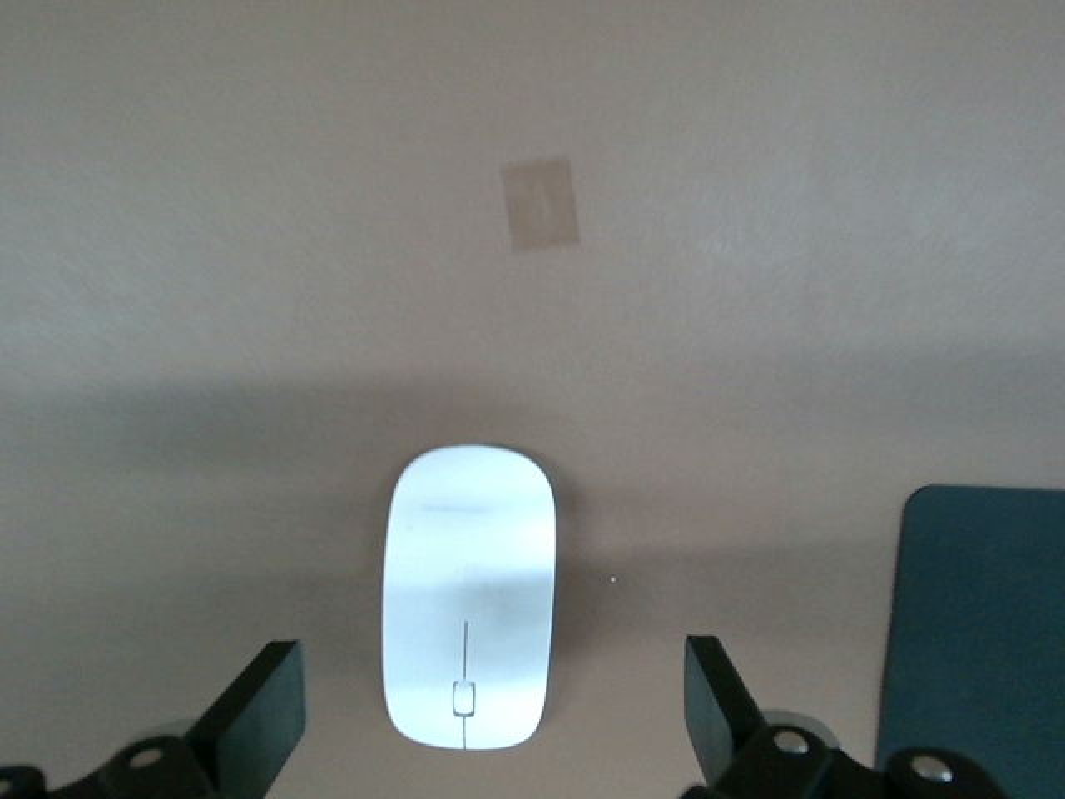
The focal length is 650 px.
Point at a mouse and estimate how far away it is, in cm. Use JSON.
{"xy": [471, 593], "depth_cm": 22.3}
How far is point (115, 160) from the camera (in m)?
0.222
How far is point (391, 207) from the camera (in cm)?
22.4
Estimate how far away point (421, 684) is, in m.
0.228
